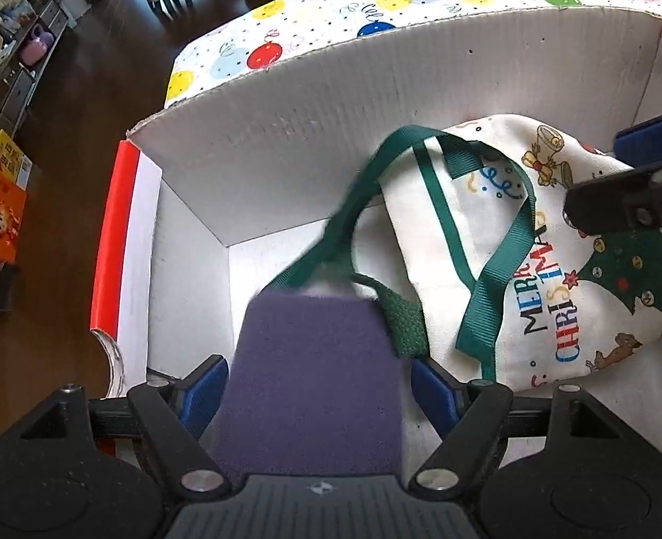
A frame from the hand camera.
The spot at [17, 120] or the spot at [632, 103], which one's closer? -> the spot at [632, 103]
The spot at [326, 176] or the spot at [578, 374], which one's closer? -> the spot at [578, 374]
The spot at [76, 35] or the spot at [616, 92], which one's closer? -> the spot at [616, 92]
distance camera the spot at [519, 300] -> 0.157 m
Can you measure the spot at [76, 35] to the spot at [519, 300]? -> 4.201 m
